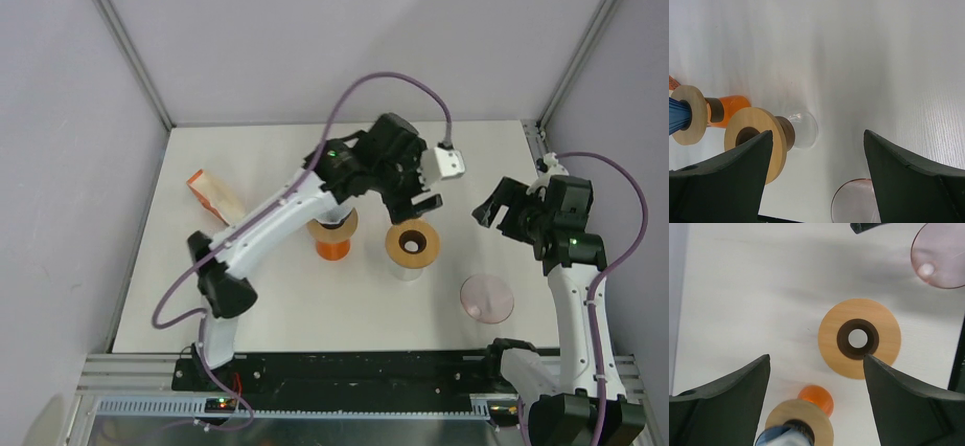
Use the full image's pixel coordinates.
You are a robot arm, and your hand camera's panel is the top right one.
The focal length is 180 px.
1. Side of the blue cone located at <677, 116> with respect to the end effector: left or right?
left
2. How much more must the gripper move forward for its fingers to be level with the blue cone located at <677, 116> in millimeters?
113 mm
